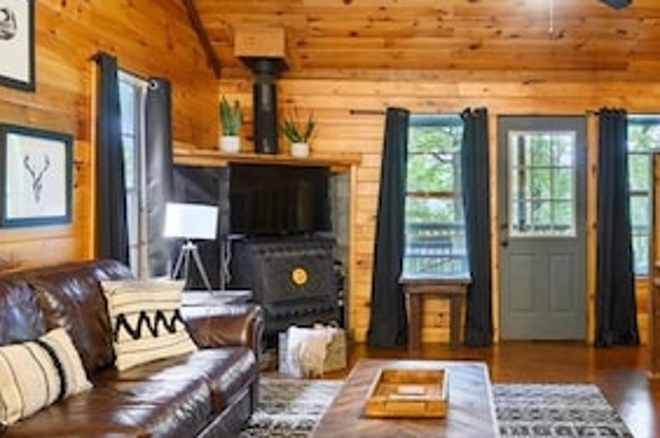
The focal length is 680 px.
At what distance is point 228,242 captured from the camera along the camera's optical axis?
5.33m

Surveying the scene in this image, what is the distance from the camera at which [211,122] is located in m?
6.30

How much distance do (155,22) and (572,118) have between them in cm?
354

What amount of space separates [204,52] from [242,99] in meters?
0.54

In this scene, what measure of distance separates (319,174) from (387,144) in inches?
26.4

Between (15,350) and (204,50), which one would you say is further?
(204,50)

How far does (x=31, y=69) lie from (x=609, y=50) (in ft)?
14.4

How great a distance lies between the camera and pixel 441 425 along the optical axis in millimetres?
2411

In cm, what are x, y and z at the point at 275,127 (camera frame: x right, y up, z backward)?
(-43, 79, -598)

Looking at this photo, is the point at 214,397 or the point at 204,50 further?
the point at 204,50

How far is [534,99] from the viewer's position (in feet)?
19.6

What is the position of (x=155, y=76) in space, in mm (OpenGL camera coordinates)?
(-1203, 1027, -5106)

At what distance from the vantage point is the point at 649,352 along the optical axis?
503cm

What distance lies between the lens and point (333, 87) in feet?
20.4

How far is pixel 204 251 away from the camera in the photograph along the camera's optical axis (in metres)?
5.30

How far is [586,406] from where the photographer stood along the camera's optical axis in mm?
3966

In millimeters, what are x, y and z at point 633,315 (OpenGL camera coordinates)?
(2686, -848, -5677)

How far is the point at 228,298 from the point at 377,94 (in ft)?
8.42

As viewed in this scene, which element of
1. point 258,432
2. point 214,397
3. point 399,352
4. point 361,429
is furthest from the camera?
point 399,352

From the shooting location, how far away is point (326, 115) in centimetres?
625

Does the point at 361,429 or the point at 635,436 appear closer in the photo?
the point at 361,429

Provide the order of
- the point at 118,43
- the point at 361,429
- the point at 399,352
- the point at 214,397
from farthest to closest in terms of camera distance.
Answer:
the point at 399,352 > the point at 118,43 > the point at 214,397 > the point at 361,429

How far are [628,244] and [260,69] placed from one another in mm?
3540
